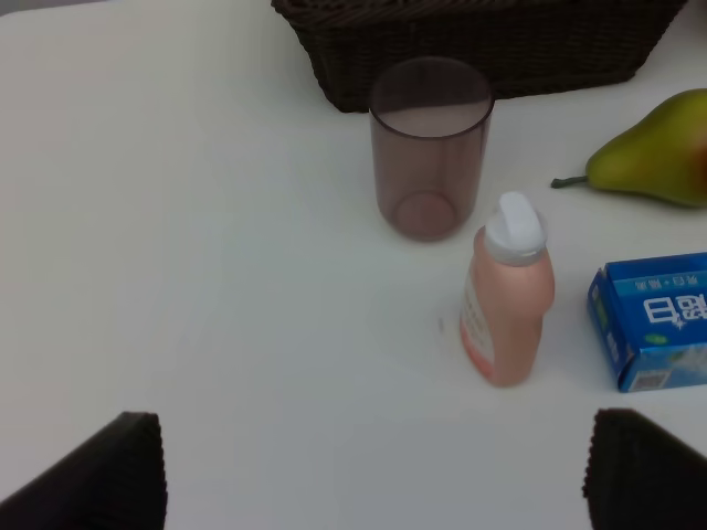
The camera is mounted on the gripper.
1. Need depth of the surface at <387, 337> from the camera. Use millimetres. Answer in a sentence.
In camera coordinates, the surface at <387, 337> has a depth of 326 millimetres.
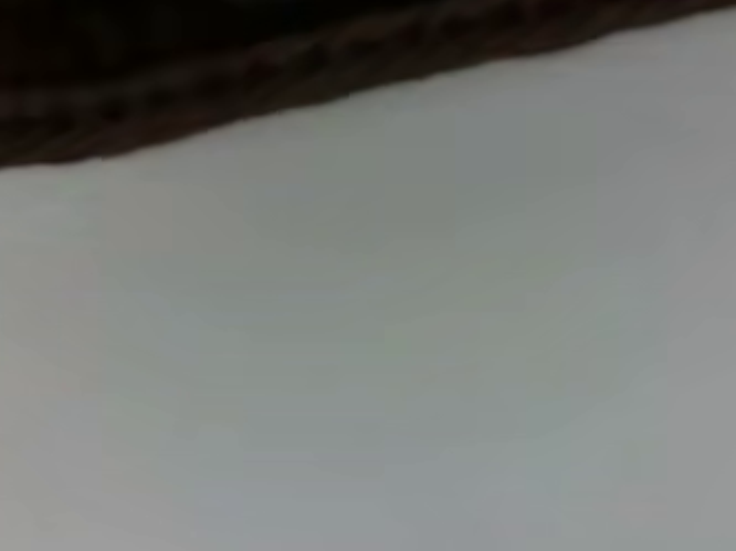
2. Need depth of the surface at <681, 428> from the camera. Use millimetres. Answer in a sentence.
In camera coordinates, the surface at <681, 428> has a depth of 385 millimetres.
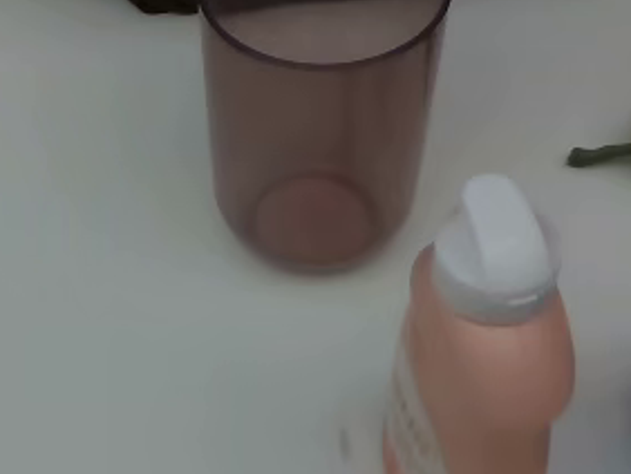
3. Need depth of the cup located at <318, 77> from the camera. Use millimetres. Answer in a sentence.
In camera coordinates, the cup located at <318, 77> has a depth of 297 millimetres.
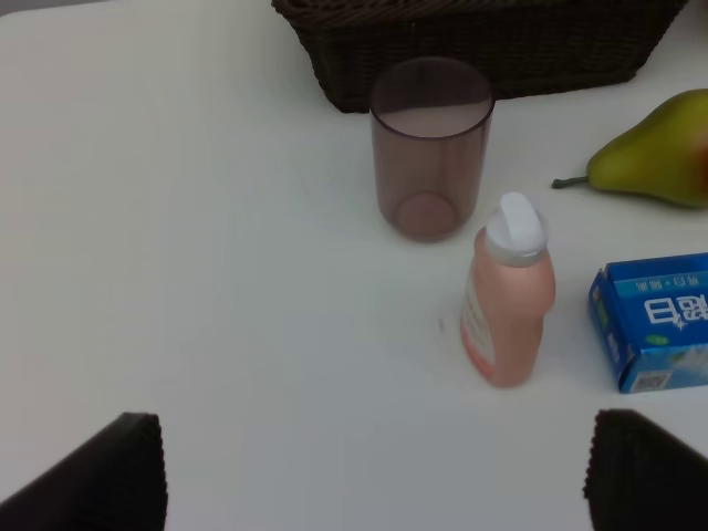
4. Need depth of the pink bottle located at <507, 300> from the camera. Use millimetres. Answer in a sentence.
In camera coordinates, the pink bottle located at <507, 300> has a depth of 256 millimetres.
